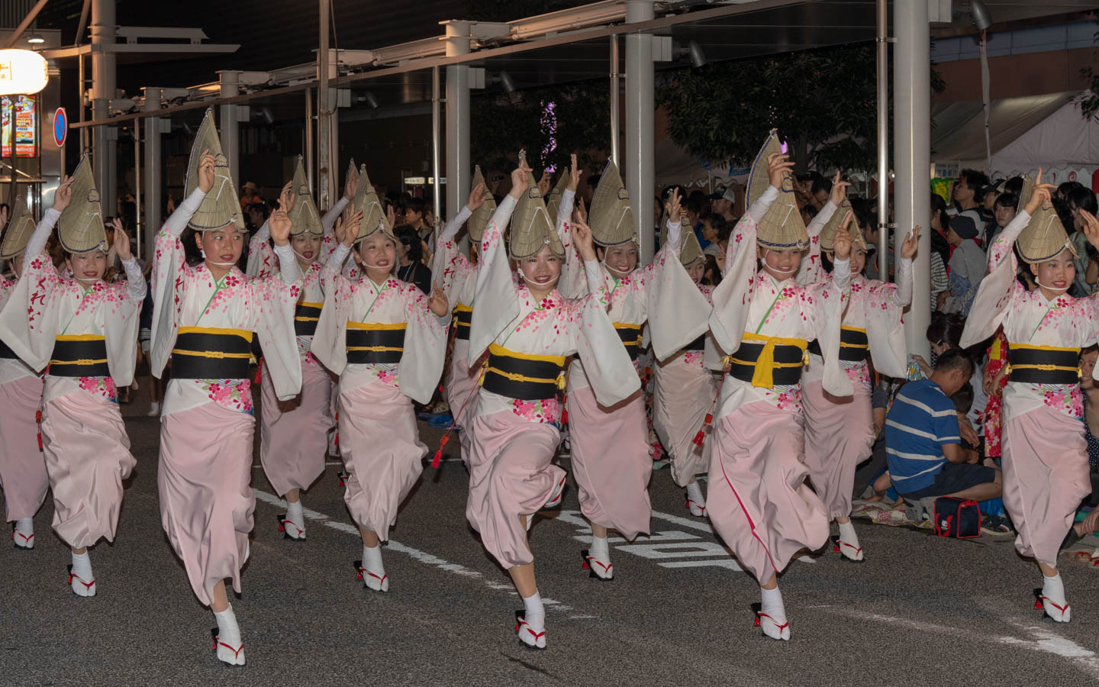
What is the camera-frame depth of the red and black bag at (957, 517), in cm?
757.8
